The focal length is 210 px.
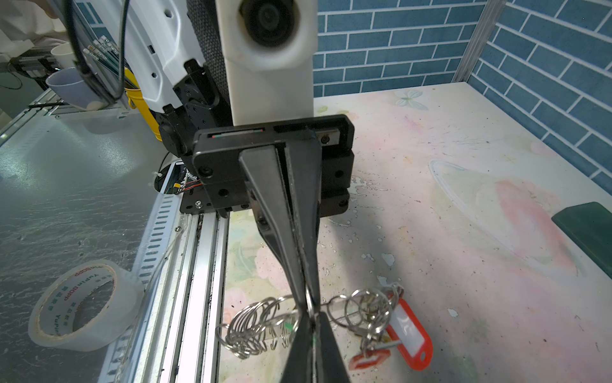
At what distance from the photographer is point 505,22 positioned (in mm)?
582

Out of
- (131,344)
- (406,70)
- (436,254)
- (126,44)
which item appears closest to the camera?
(126,44)

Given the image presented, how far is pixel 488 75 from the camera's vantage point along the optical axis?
0.64 metres

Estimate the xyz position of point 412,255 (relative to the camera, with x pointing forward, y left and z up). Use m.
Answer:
(0.336, -0.158, -0.080)

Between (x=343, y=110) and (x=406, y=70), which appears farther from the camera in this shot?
(x=406, y=70)

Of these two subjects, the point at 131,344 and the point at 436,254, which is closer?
the point at 131,344

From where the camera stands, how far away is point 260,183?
0.10 m

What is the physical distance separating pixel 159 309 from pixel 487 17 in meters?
0.98

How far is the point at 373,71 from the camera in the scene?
0.66 m

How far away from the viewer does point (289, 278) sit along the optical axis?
0.298 ft

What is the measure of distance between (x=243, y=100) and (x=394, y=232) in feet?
1.04

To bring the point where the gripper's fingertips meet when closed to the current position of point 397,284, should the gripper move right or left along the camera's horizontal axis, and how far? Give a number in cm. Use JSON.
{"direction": "right", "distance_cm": 12.5}

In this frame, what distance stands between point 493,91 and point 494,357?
69.0cm

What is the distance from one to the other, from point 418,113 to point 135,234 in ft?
2.20

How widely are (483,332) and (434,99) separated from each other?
22.09 inches

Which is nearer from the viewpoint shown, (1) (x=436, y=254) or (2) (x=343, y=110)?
(1) (x=436, y=254)

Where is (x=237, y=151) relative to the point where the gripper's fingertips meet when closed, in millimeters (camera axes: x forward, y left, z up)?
(18, 37, 74)

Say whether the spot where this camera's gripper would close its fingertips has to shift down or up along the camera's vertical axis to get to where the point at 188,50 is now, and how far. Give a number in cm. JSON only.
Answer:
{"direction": "up", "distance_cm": 17.7}

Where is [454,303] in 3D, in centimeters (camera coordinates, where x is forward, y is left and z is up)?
(29.5, -19.5, -13.2)

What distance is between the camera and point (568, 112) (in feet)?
1.57

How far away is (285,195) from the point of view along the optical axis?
0.10m

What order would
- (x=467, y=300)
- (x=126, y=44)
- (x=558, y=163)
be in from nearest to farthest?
1. (x=126, y=44)
2. (x=467, y=300)
3. (x=558, y=163)

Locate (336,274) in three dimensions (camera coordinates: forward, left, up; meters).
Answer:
(0.319, -0.037, -0.103)

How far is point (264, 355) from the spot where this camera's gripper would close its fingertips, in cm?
21.8

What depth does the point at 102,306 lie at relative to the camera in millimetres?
293

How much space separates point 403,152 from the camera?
1.580ft

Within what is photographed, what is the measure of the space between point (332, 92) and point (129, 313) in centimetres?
68.7
